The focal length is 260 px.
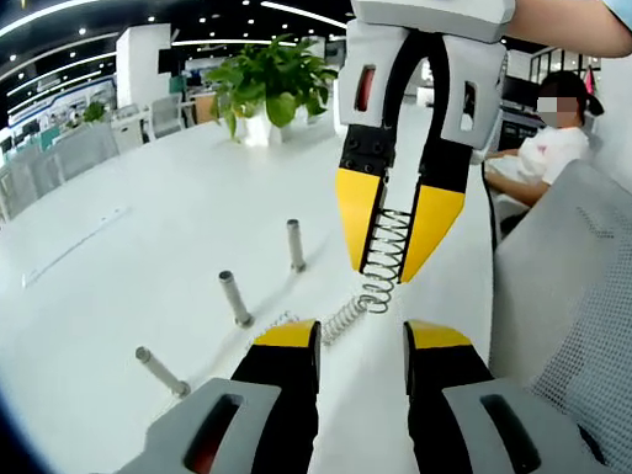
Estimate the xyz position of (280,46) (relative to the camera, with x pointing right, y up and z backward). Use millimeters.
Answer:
(-106, 460, -512)

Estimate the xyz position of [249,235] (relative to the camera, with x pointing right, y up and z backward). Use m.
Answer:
(-0.087, 0.001, -0.334)

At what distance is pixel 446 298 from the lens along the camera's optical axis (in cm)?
22.9

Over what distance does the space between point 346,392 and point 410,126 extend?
3.171ft

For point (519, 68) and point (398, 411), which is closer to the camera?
point (398, 411)

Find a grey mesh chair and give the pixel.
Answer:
(616, 329)

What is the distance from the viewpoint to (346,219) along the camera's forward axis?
0.390 ft

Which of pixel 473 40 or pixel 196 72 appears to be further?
pixel 196 72

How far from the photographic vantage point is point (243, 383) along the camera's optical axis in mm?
70

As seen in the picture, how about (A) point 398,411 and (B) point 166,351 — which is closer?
(A) point 398,411

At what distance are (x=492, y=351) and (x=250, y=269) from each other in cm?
26.3

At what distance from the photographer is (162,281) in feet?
0.867

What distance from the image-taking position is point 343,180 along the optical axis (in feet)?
0.380

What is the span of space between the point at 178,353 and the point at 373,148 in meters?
0.223

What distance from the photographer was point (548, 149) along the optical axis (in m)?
0.625

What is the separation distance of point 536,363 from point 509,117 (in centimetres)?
252.5

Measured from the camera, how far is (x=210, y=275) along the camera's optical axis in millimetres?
275

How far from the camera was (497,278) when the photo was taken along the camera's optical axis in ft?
0.807
